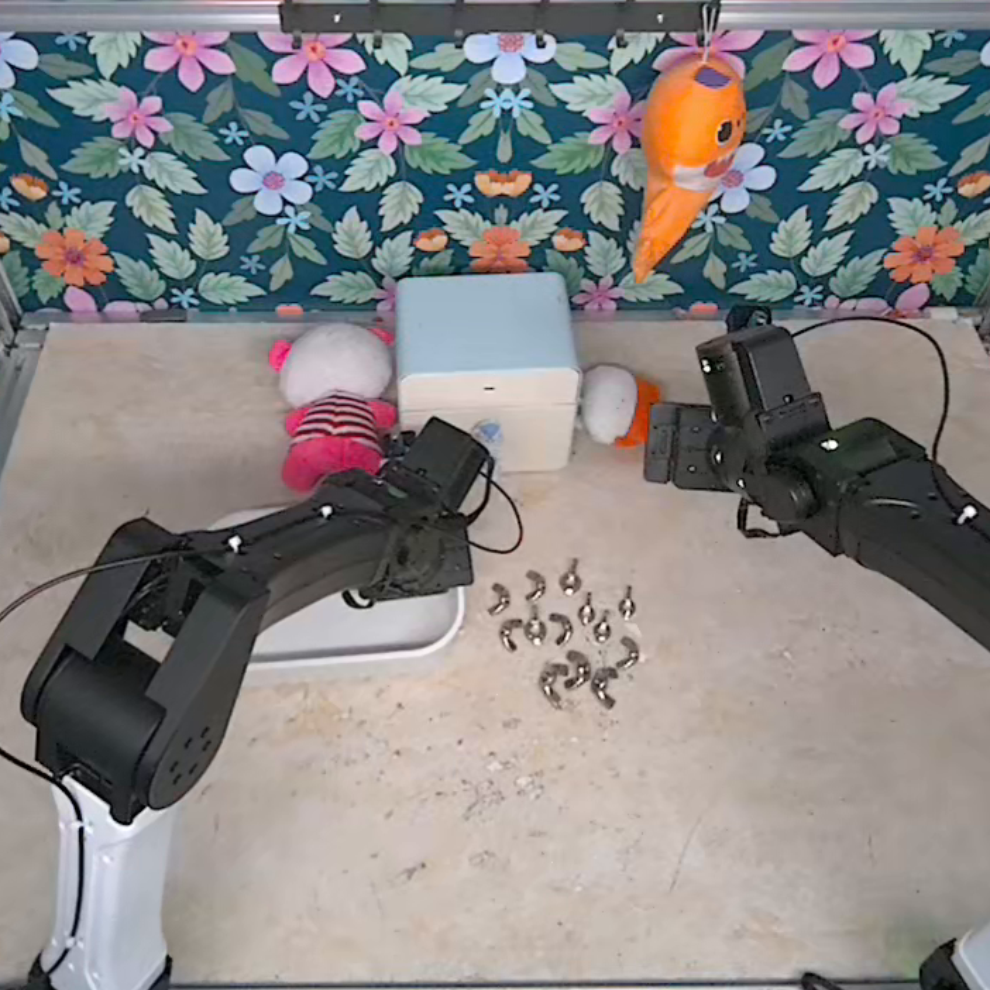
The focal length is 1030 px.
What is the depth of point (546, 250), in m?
1.19
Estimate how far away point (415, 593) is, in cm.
89.8
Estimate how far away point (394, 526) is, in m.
0.71
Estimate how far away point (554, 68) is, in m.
1.02
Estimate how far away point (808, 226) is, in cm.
117.2
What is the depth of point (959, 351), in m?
1.21
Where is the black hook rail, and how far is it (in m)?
(631, 19), 0.934 m
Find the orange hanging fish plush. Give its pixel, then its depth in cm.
(697, 98), 93.5 cm
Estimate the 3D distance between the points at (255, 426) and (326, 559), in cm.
51.4
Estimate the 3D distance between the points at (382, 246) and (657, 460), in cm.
48.9
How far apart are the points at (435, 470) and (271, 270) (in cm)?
50.4
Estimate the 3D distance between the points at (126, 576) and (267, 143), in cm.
64.9
